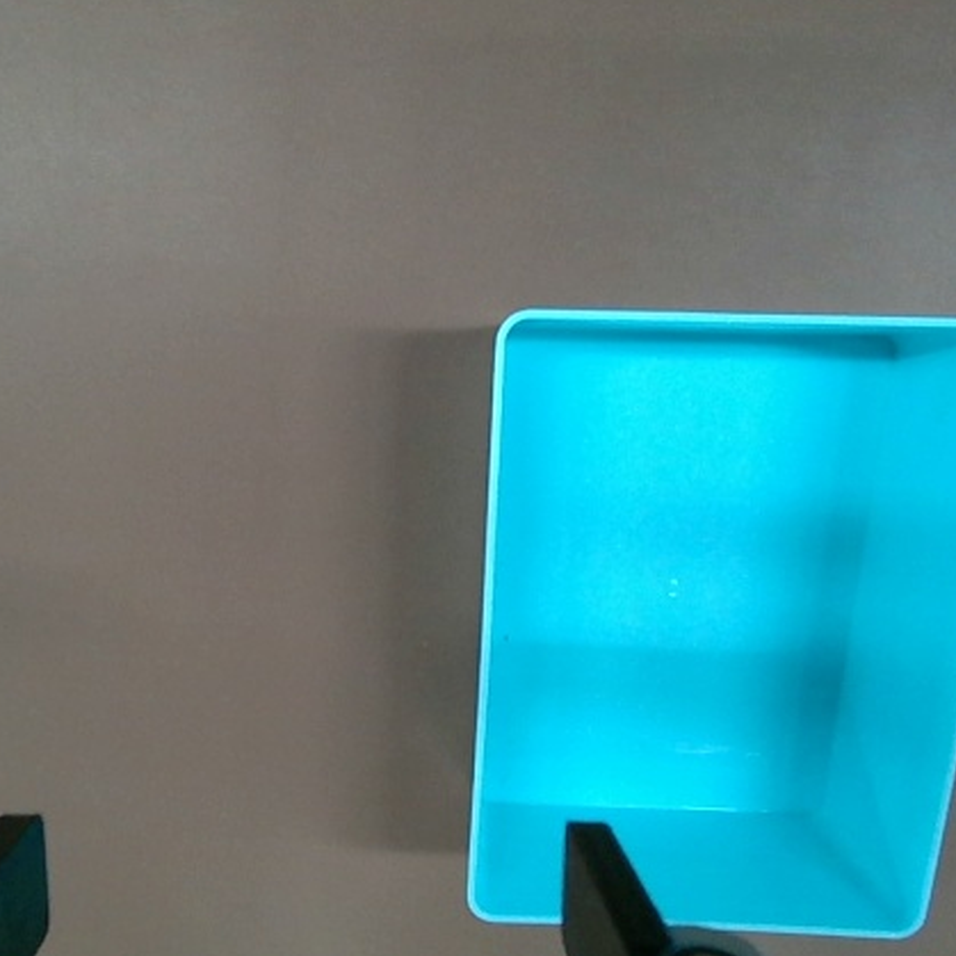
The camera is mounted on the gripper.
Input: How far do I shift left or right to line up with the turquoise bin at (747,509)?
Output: 23.1 cm right.
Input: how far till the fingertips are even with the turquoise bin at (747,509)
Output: About 34.6 cm along the axis.
